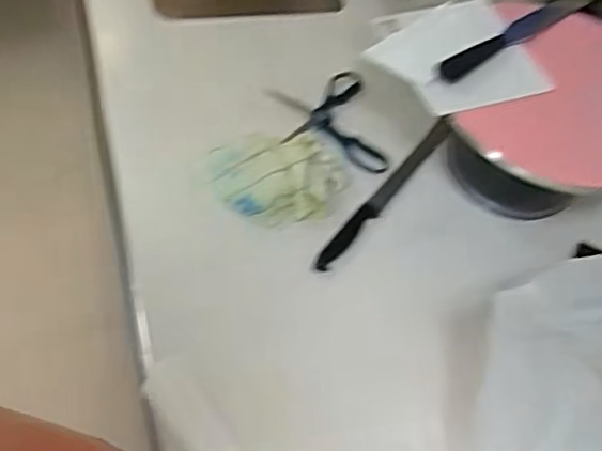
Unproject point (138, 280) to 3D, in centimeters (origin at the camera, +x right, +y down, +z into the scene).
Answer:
(-18.9, 6.4, 75.5)

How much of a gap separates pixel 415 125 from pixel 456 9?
15.6 cm

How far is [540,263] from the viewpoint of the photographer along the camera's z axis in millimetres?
823

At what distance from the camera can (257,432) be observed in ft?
2.241

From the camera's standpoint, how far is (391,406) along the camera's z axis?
0.679 metres

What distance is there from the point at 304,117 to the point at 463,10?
229 mm

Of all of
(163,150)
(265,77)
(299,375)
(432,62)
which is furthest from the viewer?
(265,77)

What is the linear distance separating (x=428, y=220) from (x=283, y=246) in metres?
0.195

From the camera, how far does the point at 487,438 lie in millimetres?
639

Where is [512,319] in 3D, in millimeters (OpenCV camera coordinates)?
(206, 93, 656)

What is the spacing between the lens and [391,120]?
0.931 metres

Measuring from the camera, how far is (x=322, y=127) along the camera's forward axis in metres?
0.881

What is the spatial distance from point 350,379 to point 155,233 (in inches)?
11.41

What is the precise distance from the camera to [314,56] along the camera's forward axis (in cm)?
94.9

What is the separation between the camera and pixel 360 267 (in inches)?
30.52

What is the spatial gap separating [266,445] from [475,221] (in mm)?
394

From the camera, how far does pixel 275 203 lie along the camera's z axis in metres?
0.784

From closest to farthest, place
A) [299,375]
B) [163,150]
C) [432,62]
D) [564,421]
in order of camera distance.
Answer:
[564,421]
[299,375]
[432,62]
[163,150]

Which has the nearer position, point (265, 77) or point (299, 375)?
point (299, 375)

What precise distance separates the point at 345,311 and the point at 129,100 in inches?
17.43

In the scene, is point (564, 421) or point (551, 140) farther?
point (551, 140)

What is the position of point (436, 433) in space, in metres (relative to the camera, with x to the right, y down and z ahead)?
(0.137, 0.210, 0.659)

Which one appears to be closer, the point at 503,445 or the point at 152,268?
the point at 503,445
